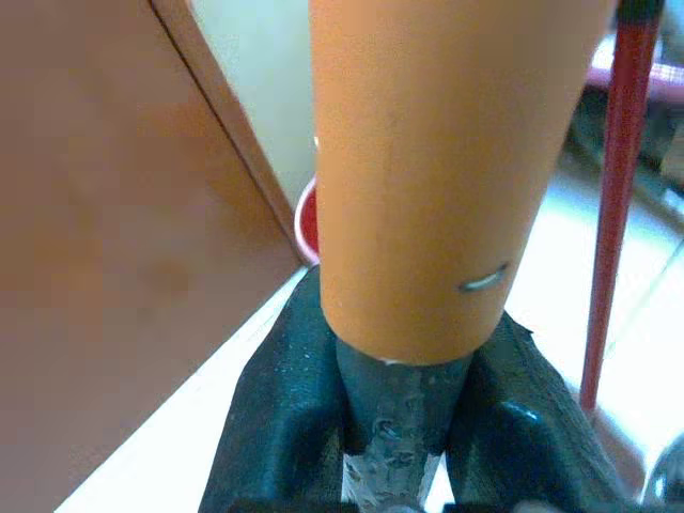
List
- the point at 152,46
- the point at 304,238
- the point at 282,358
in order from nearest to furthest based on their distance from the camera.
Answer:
the point at 282,358 < the point at 152,46 < the point at 304,238

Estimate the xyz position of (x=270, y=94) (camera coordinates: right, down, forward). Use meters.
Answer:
(-0.131, -0.280, 0.739)

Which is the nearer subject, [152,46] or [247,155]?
[152,46]

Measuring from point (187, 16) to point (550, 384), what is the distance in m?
0.656

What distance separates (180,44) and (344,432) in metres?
0.642

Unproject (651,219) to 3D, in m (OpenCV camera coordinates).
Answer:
(0.590, -0.076, 0.839)

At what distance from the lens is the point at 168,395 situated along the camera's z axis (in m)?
0.913

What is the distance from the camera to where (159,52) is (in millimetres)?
569

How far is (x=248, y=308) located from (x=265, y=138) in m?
0.384

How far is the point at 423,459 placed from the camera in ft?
0.237

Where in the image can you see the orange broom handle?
[428, 160]

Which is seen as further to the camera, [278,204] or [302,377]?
[278,204]

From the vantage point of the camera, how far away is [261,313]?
924 mm

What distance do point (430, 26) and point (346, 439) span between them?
2.43 inches

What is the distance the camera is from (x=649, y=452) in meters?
0.635

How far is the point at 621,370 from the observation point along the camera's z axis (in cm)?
70.8

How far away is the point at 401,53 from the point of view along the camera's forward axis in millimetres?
45

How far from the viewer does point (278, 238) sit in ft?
3.053
